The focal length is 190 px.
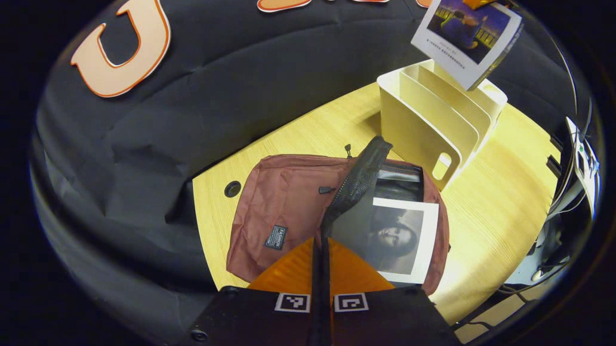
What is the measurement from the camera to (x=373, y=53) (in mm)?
472

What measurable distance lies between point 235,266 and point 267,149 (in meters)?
0.402

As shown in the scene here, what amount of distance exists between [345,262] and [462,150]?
0.399 m

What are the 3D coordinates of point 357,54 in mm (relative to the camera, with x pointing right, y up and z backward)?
(147, 400, -454)

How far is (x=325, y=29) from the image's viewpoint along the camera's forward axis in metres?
0.339

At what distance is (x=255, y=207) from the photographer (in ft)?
1.146

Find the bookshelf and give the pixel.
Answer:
(429, 120)

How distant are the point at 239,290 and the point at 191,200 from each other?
606 mm

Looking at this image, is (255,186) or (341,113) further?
(341,113)

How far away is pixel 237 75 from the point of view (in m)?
0.363

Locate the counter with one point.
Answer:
(494, 210)

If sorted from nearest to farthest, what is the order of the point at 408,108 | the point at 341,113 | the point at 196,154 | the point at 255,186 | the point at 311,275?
the point at 311,275
the point at 408,108
the point at 255,186
the point at 196,154
the point at 341,113

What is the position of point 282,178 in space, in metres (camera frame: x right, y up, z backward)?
(-0.049, -0.011, -0.365)

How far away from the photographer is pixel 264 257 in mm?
288

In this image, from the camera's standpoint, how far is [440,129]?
1.136 feet

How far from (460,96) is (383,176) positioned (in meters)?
0.297

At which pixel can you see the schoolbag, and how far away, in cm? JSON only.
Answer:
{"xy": [285, 210], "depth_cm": 34.5}

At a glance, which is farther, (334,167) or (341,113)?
(341,113)

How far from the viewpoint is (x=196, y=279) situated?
18.33 inches

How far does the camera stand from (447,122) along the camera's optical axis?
0.313m
